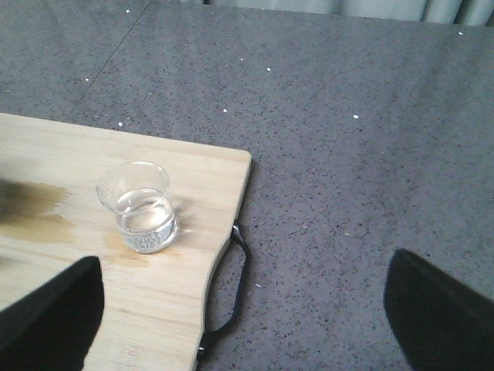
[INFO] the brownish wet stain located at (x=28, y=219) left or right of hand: left
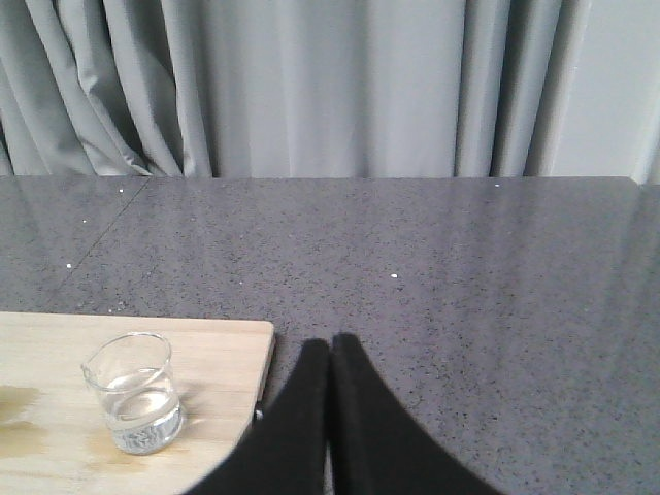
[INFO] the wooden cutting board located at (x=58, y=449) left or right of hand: left
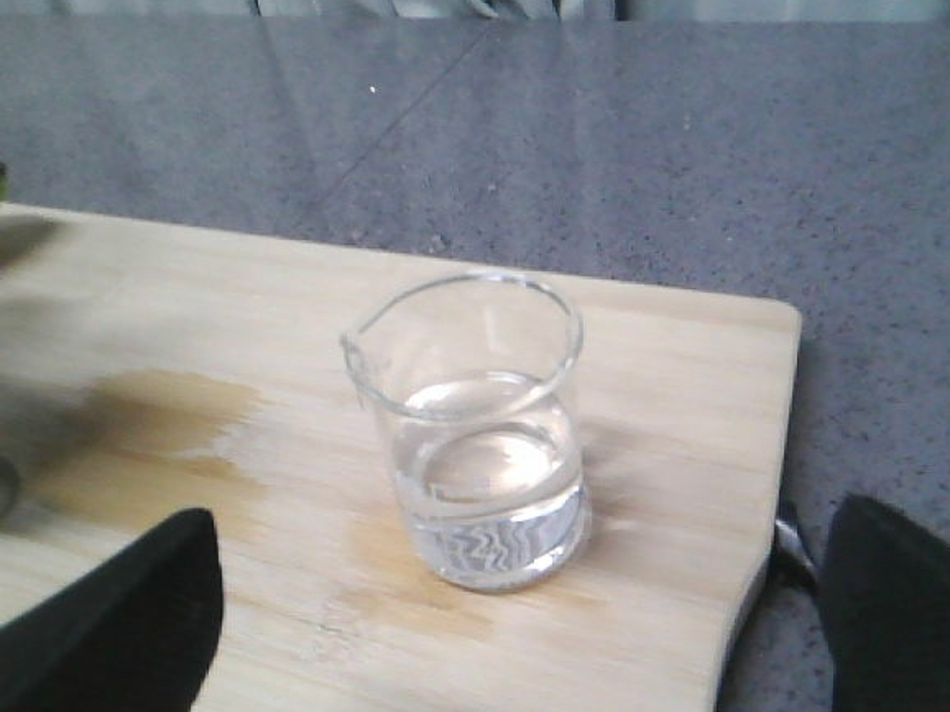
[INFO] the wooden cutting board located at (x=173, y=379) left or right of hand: left
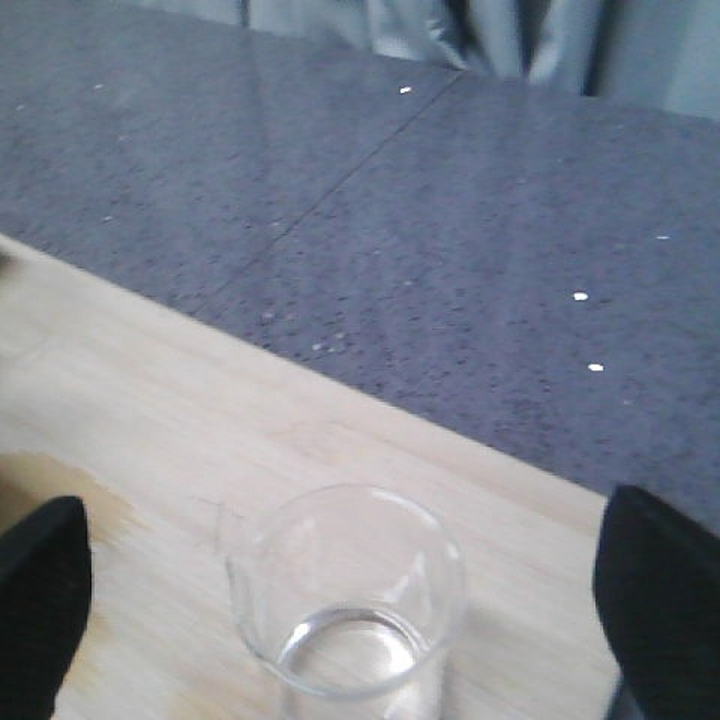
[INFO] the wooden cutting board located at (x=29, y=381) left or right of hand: left
